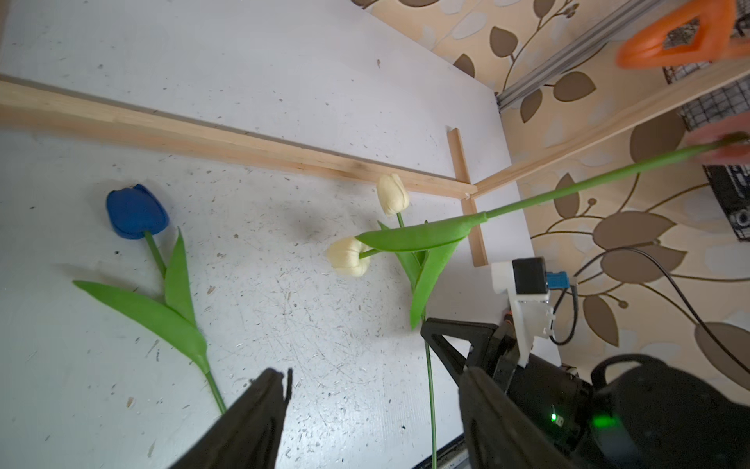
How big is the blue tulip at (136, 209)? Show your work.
Actual size ≈ 3.8 cm
Edge pixels: (129, 187), (144, 233)
Size in pixels = √((144 - 129)² + (233 - 187)²) = 48 px
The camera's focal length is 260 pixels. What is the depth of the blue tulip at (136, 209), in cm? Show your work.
Distance from the camera = focal length · actual size / size in pixels = 260 · 3.8 / 48 = 20.6 cm
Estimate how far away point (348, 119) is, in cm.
40.9
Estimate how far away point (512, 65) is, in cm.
70.4
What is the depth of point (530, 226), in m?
0.761
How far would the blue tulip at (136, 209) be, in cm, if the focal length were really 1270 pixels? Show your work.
Distance from the camera = focal length · actual size / size in pixels = 1270 · 3.8 / 48 = 100.5 cm
